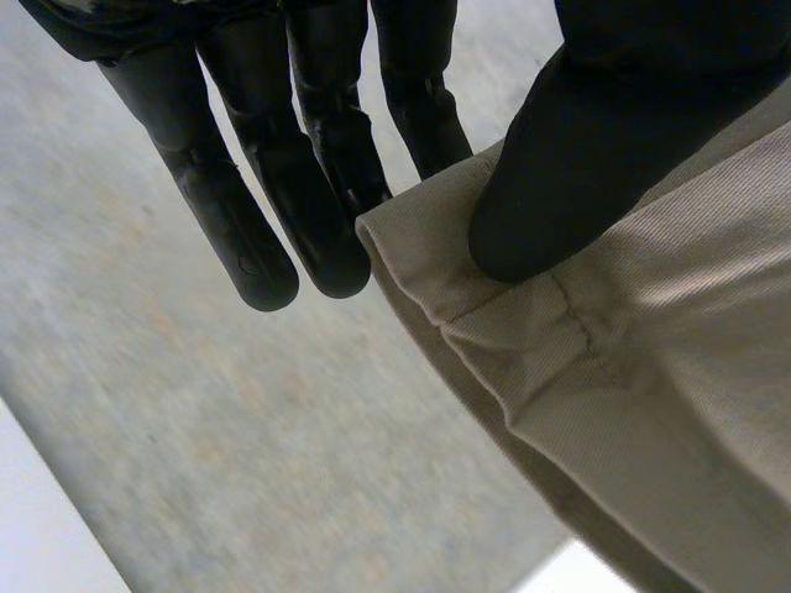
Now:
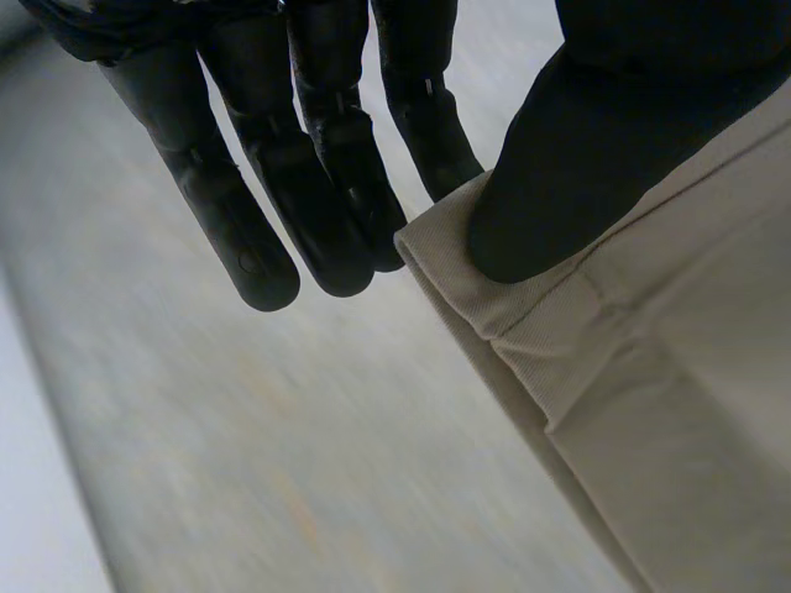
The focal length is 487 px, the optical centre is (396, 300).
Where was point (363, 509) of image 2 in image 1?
[215, 321]
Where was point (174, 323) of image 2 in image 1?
[25, 149]
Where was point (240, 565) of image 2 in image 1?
[108, 361]
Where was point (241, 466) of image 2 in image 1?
[106, 285]
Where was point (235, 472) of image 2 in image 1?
[100, 290]
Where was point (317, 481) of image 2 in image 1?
[175, 299]
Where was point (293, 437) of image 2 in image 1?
[154, 264]
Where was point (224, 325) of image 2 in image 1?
[81, 158]
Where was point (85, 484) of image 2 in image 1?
out of view
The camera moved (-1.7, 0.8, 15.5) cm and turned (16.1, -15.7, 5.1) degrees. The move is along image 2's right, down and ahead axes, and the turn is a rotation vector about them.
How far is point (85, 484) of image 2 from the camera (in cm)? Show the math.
Same point in image 1: out of view, so can't triangulate
Depth ≈ 61.2 cm
